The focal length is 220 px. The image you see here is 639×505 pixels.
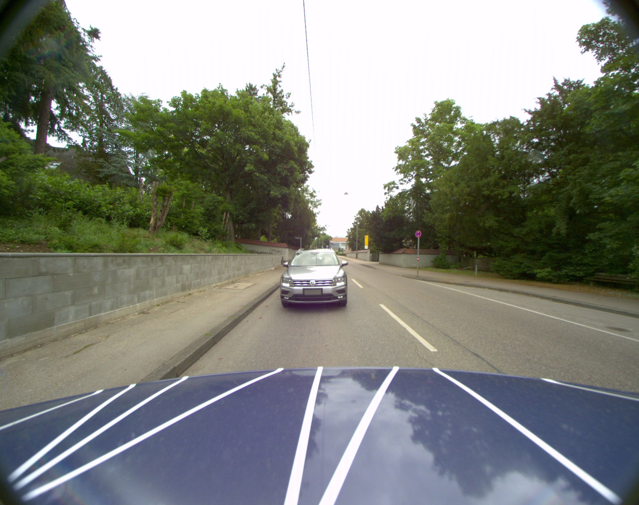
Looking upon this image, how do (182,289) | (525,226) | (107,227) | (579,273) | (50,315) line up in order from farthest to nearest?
(525,226)
(579,273)
(107,227)
(182,289)
(50,315)

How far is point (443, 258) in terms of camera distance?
73.4 ft

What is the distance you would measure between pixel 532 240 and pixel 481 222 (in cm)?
317

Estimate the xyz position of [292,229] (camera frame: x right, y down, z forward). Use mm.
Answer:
(-3540, -3094, 27739)

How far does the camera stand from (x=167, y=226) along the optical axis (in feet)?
36.3

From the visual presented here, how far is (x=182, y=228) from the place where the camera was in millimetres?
10767

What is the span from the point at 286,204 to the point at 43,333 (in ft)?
52.8

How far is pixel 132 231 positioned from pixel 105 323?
6.49m

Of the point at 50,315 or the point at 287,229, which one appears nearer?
the point at 50,315

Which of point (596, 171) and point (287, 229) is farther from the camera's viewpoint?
point (287, 229)

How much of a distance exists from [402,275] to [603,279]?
9485mm

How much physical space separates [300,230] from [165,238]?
17249 mm

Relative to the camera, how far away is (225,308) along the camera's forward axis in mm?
6054

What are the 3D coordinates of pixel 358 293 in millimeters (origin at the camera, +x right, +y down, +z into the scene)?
(1443, 1478, 8607)

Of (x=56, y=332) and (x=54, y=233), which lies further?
(x=54, y=233)

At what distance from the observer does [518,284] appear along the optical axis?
11746mm

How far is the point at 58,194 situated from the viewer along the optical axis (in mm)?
6253

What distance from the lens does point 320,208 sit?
37731mm

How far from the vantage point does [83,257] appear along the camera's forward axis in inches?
188

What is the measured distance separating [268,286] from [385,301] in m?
5.17

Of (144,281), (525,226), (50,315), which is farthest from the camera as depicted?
(525,226)

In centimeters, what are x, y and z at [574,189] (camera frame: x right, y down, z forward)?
(1035, -265, 914)

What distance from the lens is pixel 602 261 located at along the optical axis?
34.2 feet
